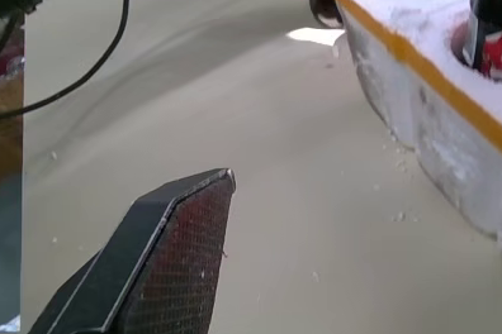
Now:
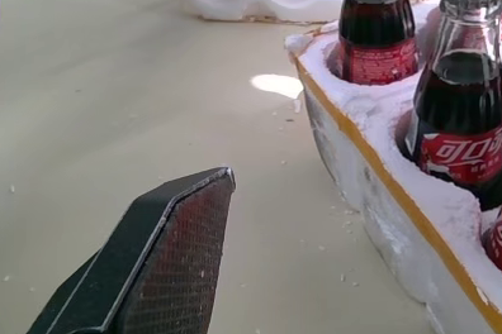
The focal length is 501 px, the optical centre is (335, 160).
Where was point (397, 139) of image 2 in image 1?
[454, 51]
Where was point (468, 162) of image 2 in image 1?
out of view
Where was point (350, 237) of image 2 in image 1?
[404, 175]
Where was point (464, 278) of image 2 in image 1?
out of view
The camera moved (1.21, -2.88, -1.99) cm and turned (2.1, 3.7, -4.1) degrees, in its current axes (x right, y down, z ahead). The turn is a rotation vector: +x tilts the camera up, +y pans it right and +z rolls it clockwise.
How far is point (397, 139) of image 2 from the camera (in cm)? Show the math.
Match in image 1: (454, 51)
Lens distortion: small
Without the rotation = (454, 51) rotated by (-2.1, -3.7, 4.1) degrees = (426, 79)
Disparity in y = 79 - 139 = -60 px
Pixels from centre = 79 - 160 = -81 px
Depth = (focal length * move down - pixels from centre * move ahead) / disparity = (501 * (-2.88) - (-81) * (-1.99)) / (-60) = (-1442.88 - 161.19) / (-60) = -1604.07 / (-60) = 26.7 cm
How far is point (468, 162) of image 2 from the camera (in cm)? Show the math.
Match in image 1: out of view, so can't triangulate
Depth ~ 24.1 cm
